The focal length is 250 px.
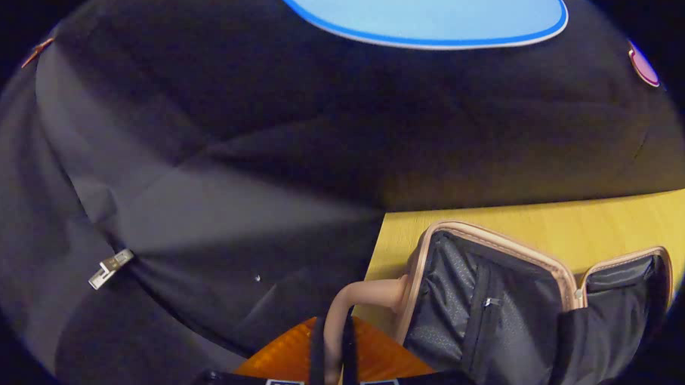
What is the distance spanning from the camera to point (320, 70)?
24.6cm

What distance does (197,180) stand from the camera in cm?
32.4

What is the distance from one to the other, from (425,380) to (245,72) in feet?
1.153

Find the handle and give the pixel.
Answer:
(350, 295)

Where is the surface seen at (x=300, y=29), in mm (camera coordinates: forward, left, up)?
(199, 41, 199)

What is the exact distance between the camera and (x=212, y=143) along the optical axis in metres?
0.320

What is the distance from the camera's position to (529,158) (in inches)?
11.09

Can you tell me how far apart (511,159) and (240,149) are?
15.88 inches

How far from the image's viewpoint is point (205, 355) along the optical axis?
12.01 inches

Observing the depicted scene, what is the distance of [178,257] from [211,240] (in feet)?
0.230

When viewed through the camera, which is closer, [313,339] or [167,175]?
[313,339]

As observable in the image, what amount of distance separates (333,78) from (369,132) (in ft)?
0.310

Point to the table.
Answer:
(607,220)

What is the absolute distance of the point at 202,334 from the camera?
0.319 metres

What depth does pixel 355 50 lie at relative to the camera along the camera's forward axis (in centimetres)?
21.7

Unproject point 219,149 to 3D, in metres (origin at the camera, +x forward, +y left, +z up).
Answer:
(0.326, 0.184, 0.076)

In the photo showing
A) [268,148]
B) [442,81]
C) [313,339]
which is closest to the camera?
[313,339]

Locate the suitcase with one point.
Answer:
(494,295)

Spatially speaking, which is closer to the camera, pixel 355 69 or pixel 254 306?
pixel 355 69

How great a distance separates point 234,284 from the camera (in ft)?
1.263
